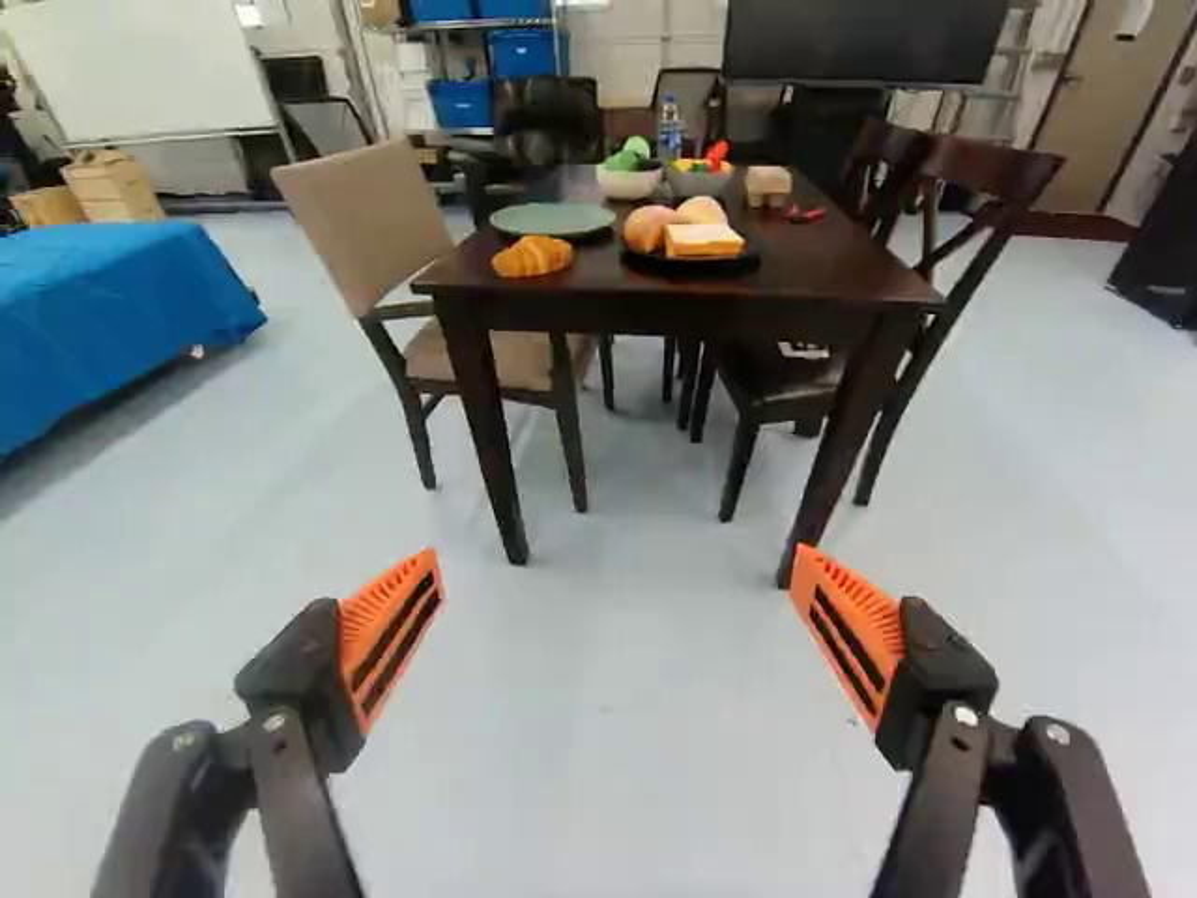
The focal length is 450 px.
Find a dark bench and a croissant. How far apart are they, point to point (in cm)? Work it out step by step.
Dark bench: pixel (636, 298), depth ≈ 66.8 cm
Croissant: pixel (532, 255), depth ≈ 68.2 cm
Offset in the image plane ≈ 17.5 cm
Depth offset = 68.2 − 66.8 = 1.4 cm
Total distance = √(offset in the image plane² + depth offset²) = √(17.5² + 1.4²) = 17.6 cm
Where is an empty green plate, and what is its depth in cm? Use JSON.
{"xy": [556, 221], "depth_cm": 90.5}
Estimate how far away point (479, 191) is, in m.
2.869
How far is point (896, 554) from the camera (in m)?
1.157
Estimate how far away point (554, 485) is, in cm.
137.5
